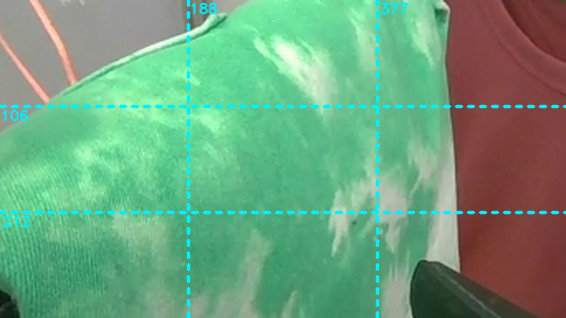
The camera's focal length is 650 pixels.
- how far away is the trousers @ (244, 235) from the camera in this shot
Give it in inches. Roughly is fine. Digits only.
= 6
